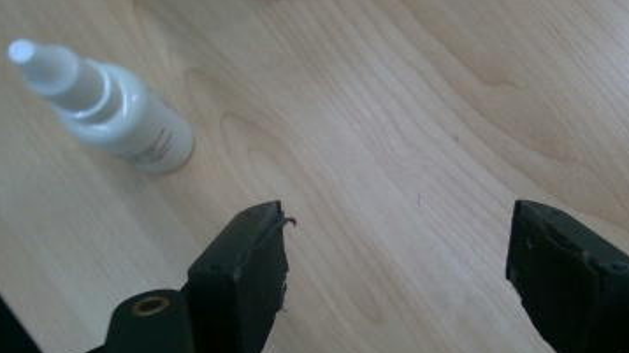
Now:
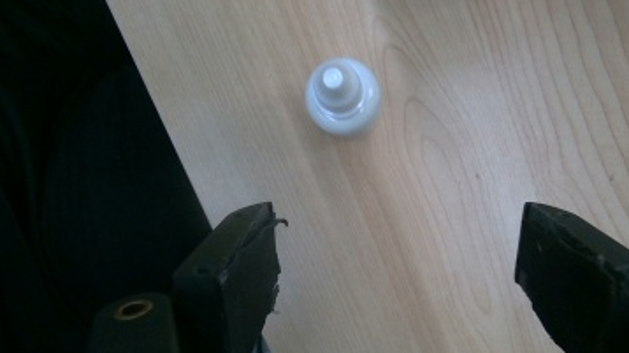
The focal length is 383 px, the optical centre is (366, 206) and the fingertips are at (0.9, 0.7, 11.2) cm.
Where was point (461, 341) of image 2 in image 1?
out of view
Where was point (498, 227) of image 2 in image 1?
[360, 222]
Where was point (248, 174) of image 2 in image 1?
[57, 242]
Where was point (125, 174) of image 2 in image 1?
out of view
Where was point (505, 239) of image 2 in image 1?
[371, 233]
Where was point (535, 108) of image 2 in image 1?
[355, 91]
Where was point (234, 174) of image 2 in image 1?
[40, 247]
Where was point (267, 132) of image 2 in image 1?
[73, 189]
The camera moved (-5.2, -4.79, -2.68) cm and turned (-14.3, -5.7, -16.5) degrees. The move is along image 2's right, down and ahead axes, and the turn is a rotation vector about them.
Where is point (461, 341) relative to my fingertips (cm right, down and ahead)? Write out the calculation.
Match in image 1: out of view, so can't triangulate
Depth by eye ≈ 21.4 cm
Right of the camera = (x − centre x) × depth / focal length = (461 − 366) × 21.4 / 383 = 5.3 cm
Down from the camera = (y − centre y) × depth / focal length = (341 − 206) × 21.4 / 383 = 7.5 cm
Offset = (right, down, depth) − fingertips = (5.3, 7.5, 21.4) − (0.9, 0.7, 11.2) = (4.4, 6.8, 10.2) cm
Would closing now pinch that exact spot? no
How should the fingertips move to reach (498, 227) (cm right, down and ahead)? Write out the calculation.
Match in image 1: (360, 222)
Lens distortion: small
Corrected for the turn = (360, 222) rotated by (14.3, 5.7, 16.5) degrees = (408, 130)
Shift in y = 130 − 227 = -97 px
Pixels from centre = 130 − 206 = -76 px
Depth = (focal length × move down − pixels from centre × move ahead) / shift = (383 × (-4.79) − (-76) × (-2.68)) / (-97) = (-1834.57 − 203.68) / (-97) = -2038.25 / (-97) = 21.0 cm
Right of the camera = (x − centre x) × depth / focal length = (498 − 366) × 21.0 / 383 = 7.2 cm
Down from the camera = (y − centre y) × depth / focal length = (227 − 206) × 21.0 / 383 = 1.2 cm
Offset = (right, down, depth) − fingertips = (7.2, 1.2, 21.0) − (0.9, 0.7, 11.2) = (6.3, 0.5, 9.8) cm
Would closing now pinch that exact spot? no
